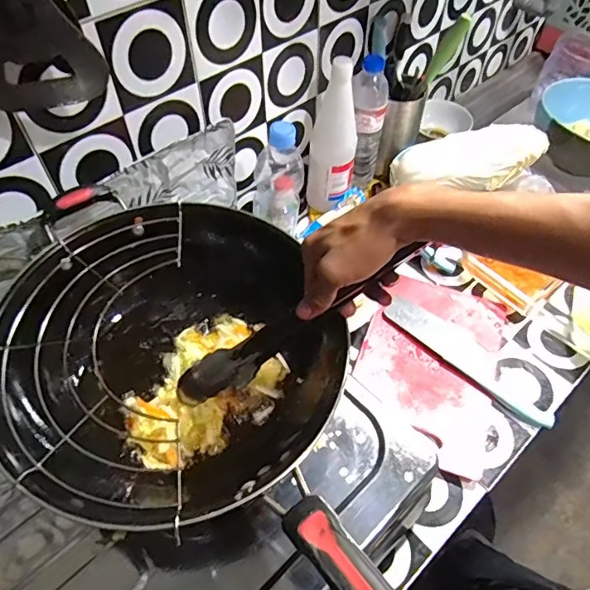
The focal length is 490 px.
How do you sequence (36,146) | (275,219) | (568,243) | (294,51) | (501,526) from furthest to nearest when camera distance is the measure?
(501,526)
(275,219)
(294,51)
(36,146)
(568,243)

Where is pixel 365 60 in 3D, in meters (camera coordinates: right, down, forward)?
(0.102, -0.336, 0.702)

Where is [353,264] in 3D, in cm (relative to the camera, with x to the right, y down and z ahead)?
(4.3, -2.2, 35.9)

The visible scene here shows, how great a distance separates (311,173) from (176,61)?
30.3 centimetres

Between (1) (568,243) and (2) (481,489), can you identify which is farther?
(2) (481,489)

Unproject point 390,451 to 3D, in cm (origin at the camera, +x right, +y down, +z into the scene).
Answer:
(9.6, 15.7, 49.3)

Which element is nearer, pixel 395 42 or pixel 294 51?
pixel 294 51

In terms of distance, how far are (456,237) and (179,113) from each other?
0.384m

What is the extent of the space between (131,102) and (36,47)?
13.3 centimetres

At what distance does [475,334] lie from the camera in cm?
70.6

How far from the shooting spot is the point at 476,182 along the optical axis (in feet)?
2.430

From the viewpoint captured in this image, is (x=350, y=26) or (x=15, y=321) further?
(x=350, y=26)

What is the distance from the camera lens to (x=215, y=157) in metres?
0.647

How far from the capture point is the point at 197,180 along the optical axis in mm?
654

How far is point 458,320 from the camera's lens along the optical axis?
717mm

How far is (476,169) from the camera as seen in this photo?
0.732 metres

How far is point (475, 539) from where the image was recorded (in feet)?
3.701

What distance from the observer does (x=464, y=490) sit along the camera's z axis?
1.899 feet

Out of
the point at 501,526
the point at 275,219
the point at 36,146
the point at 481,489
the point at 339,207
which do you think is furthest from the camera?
the point at 501,526

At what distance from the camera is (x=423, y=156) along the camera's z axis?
2.451ft

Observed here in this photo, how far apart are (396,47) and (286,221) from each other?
31.8 cm

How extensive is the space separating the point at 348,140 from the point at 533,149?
0.893ft

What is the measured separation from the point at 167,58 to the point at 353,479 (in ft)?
1.557
